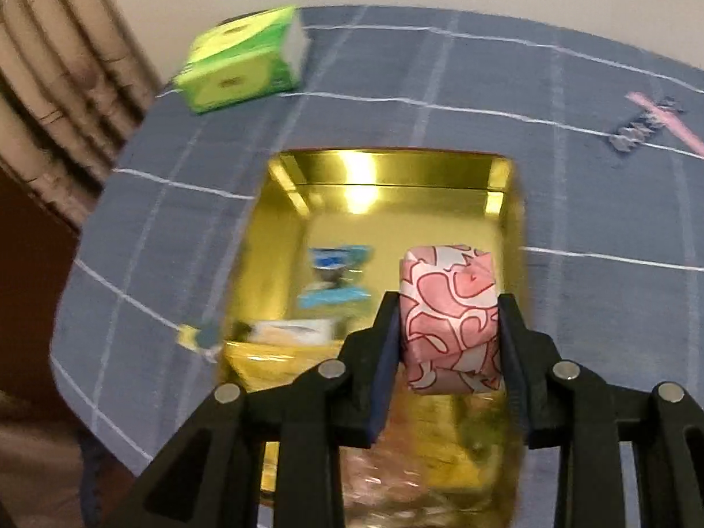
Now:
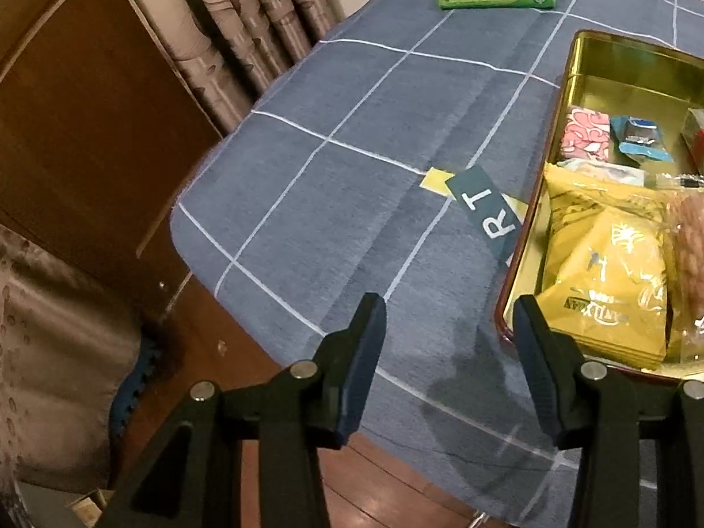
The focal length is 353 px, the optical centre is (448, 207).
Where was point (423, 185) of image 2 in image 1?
[179, 341]
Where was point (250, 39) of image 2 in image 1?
[83, 140]
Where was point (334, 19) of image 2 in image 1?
[157, 94]
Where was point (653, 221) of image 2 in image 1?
hidden
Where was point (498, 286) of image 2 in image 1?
hidden
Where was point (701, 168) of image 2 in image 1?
hidden
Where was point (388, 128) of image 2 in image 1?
[154, 281]
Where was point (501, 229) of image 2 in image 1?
hidden
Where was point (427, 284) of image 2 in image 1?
hidden
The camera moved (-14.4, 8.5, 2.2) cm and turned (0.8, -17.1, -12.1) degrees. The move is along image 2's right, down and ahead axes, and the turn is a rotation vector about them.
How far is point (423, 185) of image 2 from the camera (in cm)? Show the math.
Same point in image 1: (179, 341)
Lens distortion: too large to triangulate
Depth by eye ≈ 24.1 cm
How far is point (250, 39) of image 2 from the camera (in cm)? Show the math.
Same point in image 1: (83, 140)
Lens distortion: too large to triangulate
Depth by eye ≈ 61.6 cm
